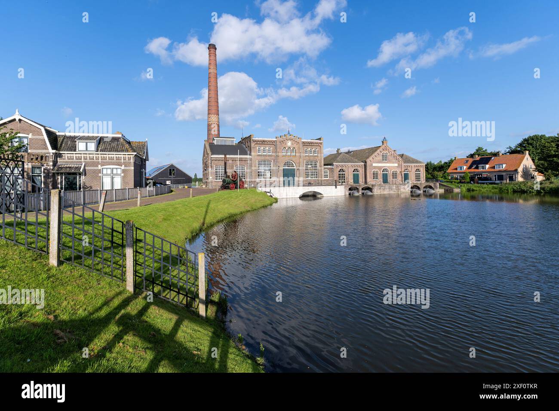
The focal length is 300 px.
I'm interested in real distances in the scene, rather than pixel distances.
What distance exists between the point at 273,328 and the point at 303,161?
67.2 meters

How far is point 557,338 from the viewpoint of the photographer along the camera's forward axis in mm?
8695

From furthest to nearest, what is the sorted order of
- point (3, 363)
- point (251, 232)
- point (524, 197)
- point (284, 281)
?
point (524, 197) → point (251, 232) → point (284, 281) → point (3, 363)

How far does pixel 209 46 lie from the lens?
2660 inches

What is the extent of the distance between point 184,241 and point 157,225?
208 centimetres

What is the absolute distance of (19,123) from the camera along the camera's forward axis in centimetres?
3606

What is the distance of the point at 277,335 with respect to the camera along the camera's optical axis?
902cm

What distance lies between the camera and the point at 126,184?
41562 millimetres

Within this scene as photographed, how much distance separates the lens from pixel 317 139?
7625 cm

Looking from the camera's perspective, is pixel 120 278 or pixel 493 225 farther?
pixel 493 225

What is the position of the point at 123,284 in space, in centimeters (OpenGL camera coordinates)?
(-454, -231, -860)

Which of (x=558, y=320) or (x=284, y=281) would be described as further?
(x=284, y=281)

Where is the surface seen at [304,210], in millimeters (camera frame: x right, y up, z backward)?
(3744, -672, -43938)

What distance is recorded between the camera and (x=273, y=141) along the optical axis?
71375 millimetres

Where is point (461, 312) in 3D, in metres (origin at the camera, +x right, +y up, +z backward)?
(6.36, -3.75, -10.31)

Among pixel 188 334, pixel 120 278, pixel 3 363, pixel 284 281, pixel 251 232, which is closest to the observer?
pixel 3 363

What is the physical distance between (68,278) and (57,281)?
317 millimetres

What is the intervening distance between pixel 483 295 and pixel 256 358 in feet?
31.4

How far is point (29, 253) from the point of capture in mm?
7883

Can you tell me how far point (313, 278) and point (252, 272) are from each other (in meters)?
3.09

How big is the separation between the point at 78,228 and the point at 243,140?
71482mm

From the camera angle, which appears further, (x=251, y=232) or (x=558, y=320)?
(x=251, y=232)
